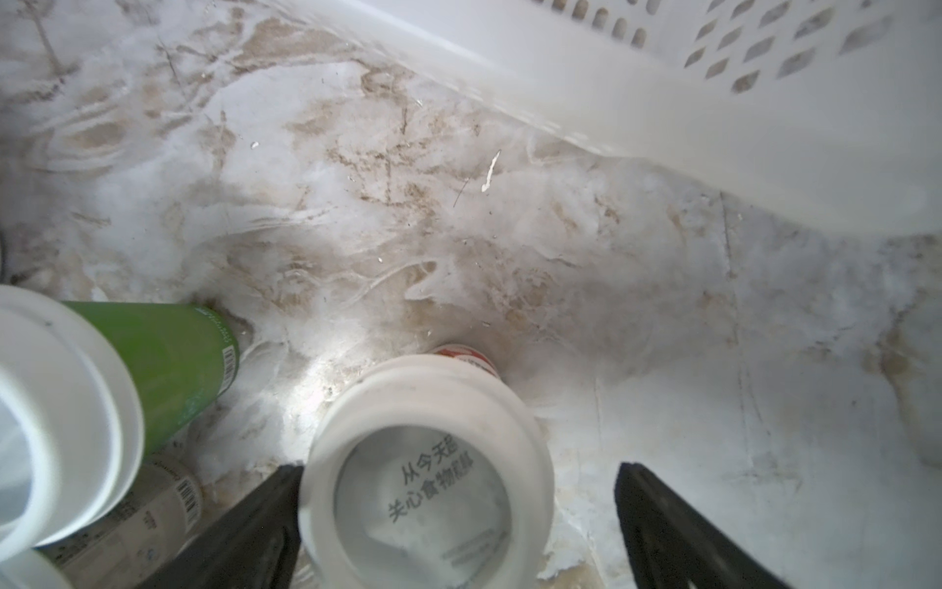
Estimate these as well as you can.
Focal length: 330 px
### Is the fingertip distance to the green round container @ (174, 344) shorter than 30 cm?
yes

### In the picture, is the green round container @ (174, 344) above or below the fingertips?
above

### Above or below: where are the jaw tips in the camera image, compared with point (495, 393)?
below

